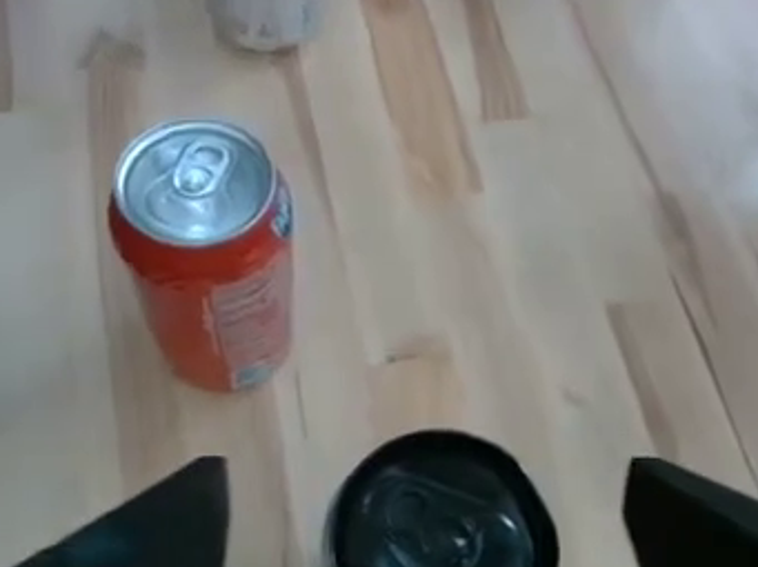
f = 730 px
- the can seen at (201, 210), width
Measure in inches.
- ~2.3 in.
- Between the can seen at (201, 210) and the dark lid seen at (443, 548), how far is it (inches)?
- ~5.6 in.
